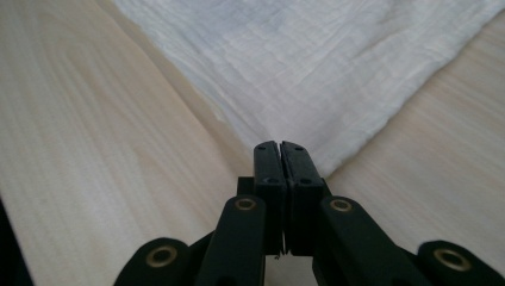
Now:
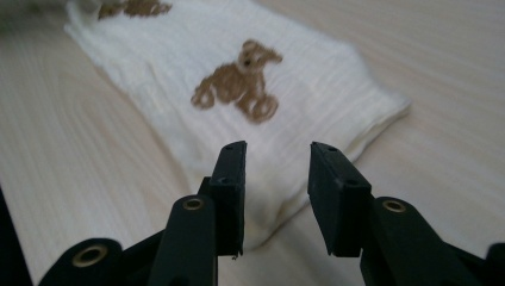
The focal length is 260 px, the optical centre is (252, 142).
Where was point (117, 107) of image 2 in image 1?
[107, 56]
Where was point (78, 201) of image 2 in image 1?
[64, 159]
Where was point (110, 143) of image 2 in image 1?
[99, 96]
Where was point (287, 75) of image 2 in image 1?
[301, 29]
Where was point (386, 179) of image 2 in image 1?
[404, 150]
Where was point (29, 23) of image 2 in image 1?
out of view
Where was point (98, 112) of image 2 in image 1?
[85, 60]
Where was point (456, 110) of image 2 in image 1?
[488, 78]
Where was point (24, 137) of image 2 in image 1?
[0, 84]
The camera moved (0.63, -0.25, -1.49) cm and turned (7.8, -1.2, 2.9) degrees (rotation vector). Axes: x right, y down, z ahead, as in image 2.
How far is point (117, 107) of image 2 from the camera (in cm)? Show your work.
In image 1: (107, 56)
Lens distortion: small
With the camera's turn undone = (107, 56) rotated by (-7.8, 1.2, -2.9) degrees = (116, 101)
Disparity in y = 101 − 107 = -6 px, too small to triangulate
Depth by eye ≈ 19.6 cm
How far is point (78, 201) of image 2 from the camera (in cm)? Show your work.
In image 1: (64, 159)
Lens distortion: small
With the camera's turn undone = (64, 159) rotated by (-7.8, 1.2, -2.9) degrees = (70, 204)
Disparity in x = 70 − 78 = -8 px, too small to triangulate
Depth by eye ≈ 15.6 cm
